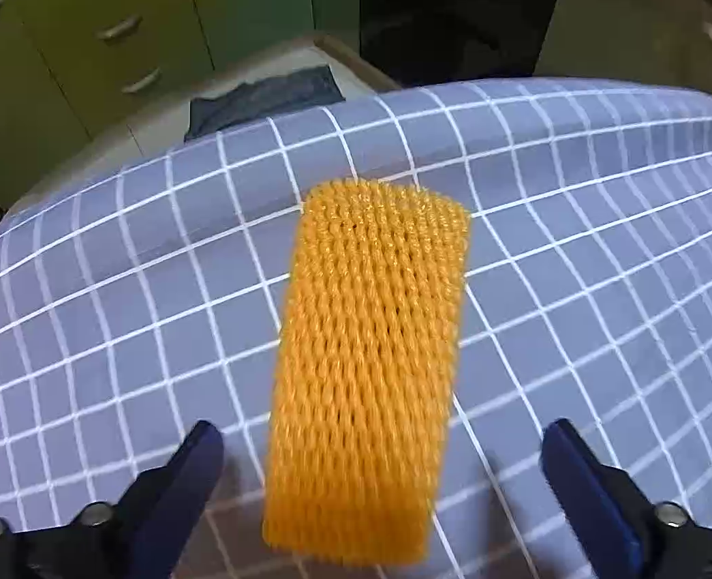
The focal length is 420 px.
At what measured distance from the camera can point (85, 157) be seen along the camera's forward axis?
1135 millimetres

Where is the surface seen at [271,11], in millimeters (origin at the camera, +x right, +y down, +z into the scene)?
(-288, -919, 1147)

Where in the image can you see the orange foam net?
[370,378]

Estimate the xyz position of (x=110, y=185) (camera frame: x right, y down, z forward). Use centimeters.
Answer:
(-12.8, -5.5, 18.7)

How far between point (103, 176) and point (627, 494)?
0.253m

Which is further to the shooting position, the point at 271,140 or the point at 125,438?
the point at 271,140

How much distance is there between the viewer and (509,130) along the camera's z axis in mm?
206

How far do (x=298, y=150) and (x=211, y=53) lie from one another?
127.7 centimetres

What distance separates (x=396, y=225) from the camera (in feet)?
0.568

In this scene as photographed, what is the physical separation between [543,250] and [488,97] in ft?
0.295

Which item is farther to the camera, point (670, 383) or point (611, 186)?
point (611, 186)

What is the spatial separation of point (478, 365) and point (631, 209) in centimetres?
14.0

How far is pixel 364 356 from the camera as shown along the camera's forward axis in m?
0.154

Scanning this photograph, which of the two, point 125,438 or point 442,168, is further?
point 442,168

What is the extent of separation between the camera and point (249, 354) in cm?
17.2

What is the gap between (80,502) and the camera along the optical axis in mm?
142

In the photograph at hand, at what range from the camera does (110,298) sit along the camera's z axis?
0.588ft

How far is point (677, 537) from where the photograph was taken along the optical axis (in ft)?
0.165
